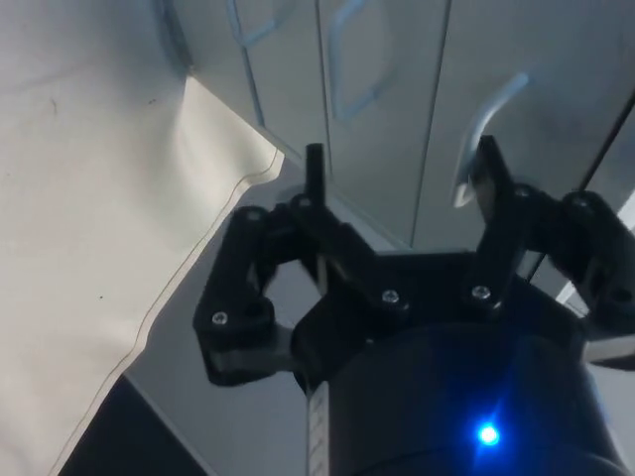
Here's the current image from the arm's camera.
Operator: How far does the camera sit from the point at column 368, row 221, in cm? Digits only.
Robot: 43.8
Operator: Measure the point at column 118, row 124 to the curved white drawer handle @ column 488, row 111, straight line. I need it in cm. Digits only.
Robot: 35.1
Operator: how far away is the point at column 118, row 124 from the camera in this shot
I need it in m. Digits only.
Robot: 0.489
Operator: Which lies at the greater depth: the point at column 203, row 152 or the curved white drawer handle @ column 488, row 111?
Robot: point at column 203, row 152
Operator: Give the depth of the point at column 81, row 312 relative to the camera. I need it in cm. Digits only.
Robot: 62.3
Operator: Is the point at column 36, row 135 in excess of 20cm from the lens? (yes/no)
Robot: yes
